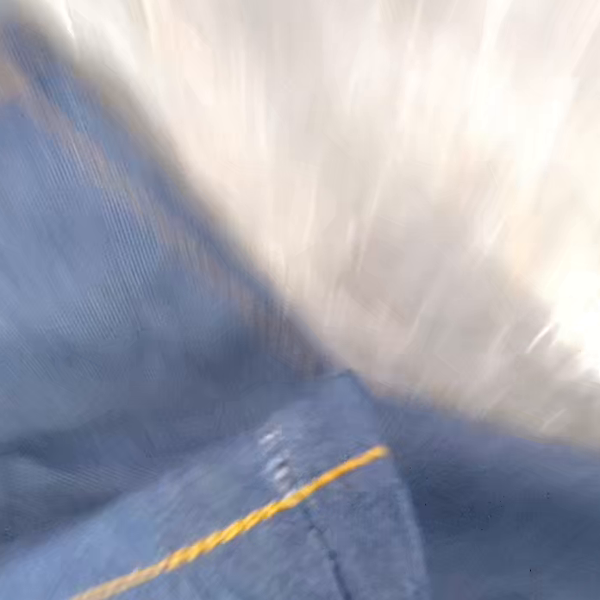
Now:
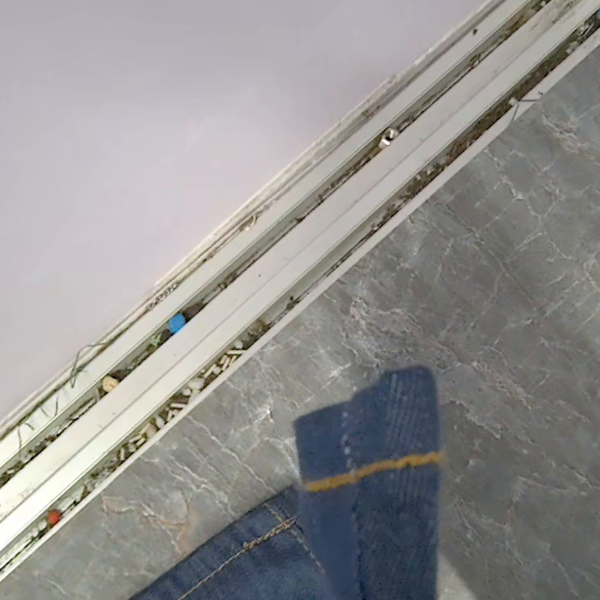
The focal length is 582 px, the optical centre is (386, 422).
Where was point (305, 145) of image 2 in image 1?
out of view
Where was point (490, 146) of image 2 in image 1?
out of view
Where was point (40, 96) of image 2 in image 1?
out of view
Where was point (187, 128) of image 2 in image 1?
out of view
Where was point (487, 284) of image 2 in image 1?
out of view
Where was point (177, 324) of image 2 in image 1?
out of view
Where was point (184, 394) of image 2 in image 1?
out of view
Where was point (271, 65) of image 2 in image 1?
out of view
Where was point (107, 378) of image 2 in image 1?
out of view
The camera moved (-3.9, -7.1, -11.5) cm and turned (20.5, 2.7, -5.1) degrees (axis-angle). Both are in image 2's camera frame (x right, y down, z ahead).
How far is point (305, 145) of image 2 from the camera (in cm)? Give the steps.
In image 1: out of view, so can't triangulate
Depth ≈ 33.0 cm
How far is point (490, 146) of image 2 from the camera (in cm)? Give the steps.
In image 1: out of view, so can't triangulate
Depth ≈ 31.0 cm
